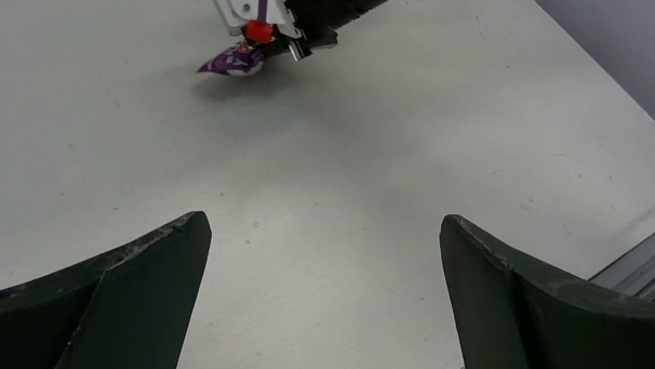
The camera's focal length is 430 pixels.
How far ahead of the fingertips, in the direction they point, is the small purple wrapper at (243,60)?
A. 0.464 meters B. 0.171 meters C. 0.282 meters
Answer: C.
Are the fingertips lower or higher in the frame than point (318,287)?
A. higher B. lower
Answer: A.
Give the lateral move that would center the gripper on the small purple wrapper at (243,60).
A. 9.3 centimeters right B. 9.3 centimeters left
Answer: B.
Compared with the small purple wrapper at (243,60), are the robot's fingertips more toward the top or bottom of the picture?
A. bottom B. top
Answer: A.
